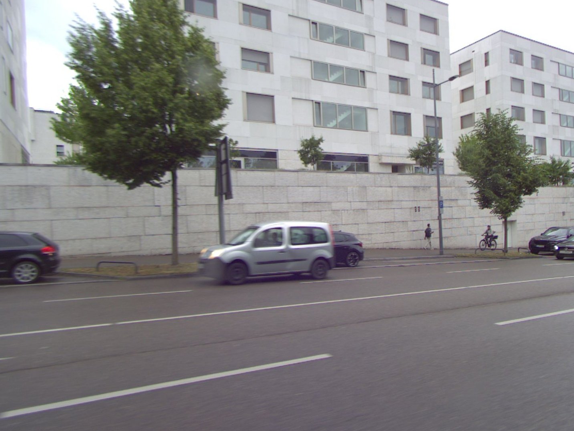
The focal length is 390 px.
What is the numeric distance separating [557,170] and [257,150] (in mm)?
29601

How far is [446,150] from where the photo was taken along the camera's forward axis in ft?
118

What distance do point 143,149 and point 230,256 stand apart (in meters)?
4.37

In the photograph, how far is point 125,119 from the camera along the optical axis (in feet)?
40.5

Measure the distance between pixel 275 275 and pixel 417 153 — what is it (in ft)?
67.6

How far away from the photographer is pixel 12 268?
11.4 meters

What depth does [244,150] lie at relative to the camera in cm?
2750

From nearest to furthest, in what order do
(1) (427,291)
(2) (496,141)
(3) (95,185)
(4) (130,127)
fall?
(1) (427,291)
(4) (130,127)
(3) (95,185)
(2) (496,141)

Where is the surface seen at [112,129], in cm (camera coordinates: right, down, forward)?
(-489, -231, 1165)

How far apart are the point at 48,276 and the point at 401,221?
2107 centimetres

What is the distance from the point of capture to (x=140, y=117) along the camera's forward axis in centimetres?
1232

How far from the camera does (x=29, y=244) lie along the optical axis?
11757mm

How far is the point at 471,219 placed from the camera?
30260mm

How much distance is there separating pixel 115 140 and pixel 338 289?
7.75 meters

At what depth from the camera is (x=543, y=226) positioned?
3452cm

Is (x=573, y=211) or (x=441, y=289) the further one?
(x=573, y=211)

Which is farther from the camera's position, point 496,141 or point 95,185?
point 496,141

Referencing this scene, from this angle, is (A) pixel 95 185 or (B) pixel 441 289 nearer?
(B) pixel 441 289

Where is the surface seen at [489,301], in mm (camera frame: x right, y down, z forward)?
(4067, 1667, 7569)

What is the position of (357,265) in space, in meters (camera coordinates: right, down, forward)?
(2.96, 2.00, 16.19)

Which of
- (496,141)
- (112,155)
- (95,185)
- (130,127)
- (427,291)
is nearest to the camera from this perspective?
(427,291)

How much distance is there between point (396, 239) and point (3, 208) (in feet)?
70.6

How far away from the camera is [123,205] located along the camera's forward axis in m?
19.6
